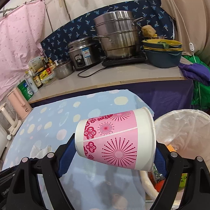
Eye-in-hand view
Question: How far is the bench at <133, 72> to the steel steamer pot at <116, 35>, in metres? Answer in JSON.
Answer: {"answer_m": 0.246}

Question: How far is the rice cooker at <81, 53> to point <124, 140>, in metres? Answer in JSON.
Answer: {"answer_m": 0.757}

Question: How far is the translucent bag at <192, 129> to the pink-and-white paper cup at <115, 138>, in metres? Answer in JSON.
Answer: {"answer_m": 0.291}

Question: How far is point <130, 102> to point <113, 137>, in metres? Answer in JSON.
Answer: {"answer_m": 0.279}

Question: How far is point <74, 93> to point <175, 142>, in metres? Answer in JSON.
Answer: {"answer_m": 0.532}

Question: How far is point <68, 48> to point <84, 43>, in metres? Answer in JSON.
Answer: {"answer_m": 0.143}

